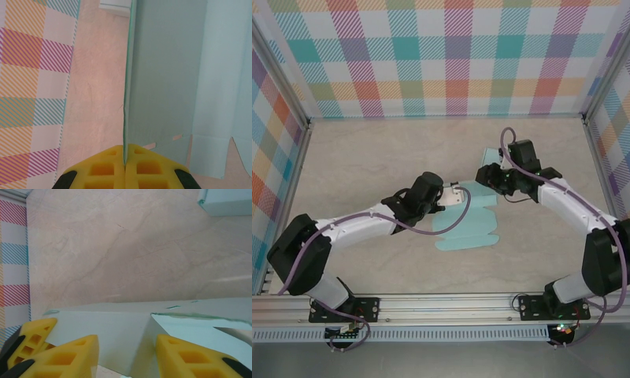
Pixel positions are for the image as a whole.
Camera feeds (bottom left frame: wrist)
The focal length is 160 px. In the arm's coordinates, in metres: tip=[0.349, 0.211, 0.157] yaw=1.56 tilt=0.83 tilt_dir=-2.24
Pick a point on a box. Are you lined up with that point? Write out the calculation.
Box: pixel (130, 338)
Spot straight below the gripper: (132, 340)
Gap right in the picture: about -0.003 m
Gap up in the picture: about 0.000 m
Picture right, in the arm's axes = (cos(yaw), sin(yaw)) = (cos(1.56), sin(1.56)) = (0.011, 1.000)
Picture up, in the arm's axes = (-sin(yaw), cos(yaw)) = (-1.000, 0.011)
Move = gap right * picture right + gap up * picture up = -0.003 * (0.011, 1.000) + 0.000 * (-1.000, 0.011) = (0.000, -0.003) m
Target = tip + move = (0.349, 0.211) + (0.000, -0.003) = (0.349, 0.208) m
Length of the move = sqrt(0.000^2 + (-0.003)^2) = 0.003 m
Lined up (within 0.02 m)? 0.003 < 0.02, so yes
